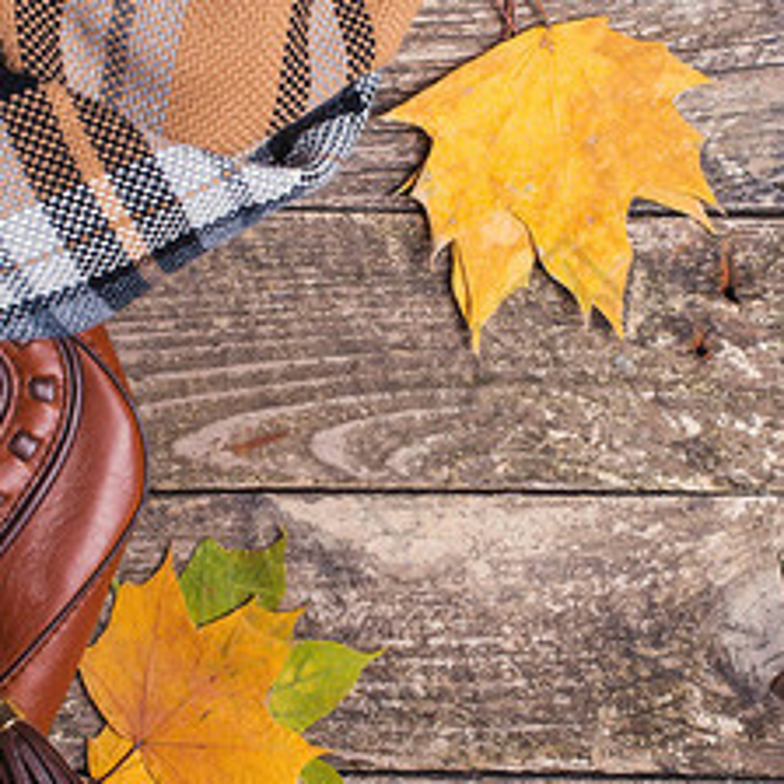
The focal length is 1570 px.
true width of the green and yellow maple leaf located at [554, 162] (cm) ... 11.1
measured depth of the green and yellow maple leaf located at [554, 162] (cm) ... 56.1
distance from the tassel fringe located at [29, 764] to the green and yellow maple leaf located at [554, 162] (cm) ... 27.4
